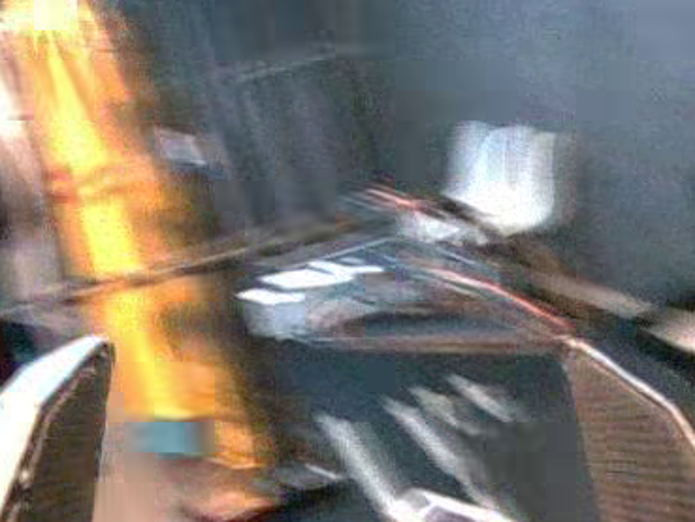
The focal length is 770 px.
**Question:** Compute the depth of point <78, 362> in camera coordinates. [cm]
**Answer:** About 9.5 centimetres.

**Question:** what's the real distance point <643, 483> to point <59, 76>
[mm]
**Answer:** About 962 millimetres apart.

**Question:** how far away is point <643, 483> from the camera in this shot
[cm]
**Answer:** It's about 9.3 centimetres away.

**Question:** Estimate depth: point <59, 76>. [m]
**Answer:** Depth: 0.929 metres.

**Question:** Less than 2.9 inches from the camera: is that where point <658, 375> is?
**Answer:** no

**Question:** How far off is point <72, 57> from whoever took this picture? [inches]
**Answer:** Its depth is about 37.0 inches.

